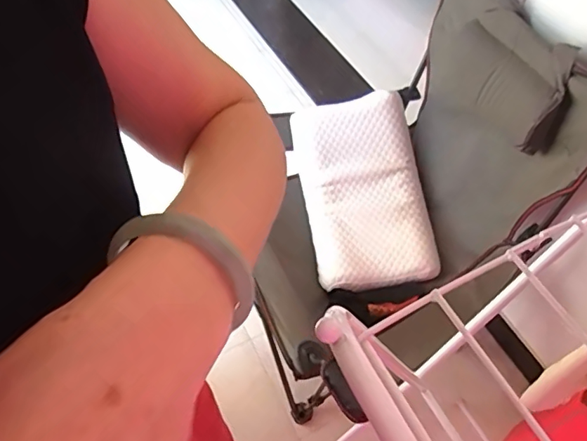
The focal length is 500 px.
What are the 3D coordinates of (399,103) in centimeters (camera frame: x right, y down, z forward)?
(26.3, -29.1, 123.9)

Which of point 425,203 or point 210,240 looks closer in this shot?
point 210,240

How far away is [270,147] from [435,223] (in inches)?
39.09

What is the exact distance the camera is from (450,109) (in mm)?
1152

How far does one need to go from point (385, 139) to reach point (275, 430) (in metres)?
0.792

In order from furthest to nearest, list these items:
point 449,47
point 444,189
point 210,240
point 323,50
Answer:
point 323,50, point 444,189, point 449,47, point 210,240

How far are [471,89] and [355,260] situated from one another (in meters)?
0.458

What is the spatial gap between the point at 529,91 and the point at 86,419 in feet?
3.063

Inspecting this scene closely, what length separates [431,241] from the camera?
1.192 meters

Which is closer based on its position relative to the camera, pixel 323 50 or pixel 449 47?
pixel 449 47

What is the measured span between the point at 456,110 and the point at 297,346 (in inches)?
24.92

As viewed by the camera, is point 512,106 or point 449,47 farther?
point 449,47

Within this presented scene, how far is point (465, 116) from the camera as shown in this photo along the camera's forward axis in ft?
3.622

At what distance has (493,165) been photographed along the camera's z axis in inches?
41.03

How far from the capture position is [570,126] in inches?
34.76

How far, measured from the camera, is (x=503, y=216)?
106.2 centimetres

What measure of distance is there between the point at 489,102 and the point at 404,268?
411 millimetres

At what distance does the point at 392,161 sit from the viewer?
48.56 inches

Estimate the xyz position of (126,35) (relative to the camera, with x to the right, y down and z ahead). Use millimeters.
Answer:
(-94, -104, 280)

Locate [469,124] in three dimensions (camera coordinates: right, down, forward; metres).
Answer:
(0.387, -0.211, 1.095)

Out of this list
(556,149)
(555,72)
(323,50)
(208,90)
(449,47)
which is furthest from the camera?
(323,50)

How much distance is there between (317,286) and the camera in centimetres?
121.3

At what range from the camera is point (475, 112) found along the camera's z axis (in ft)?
3.484
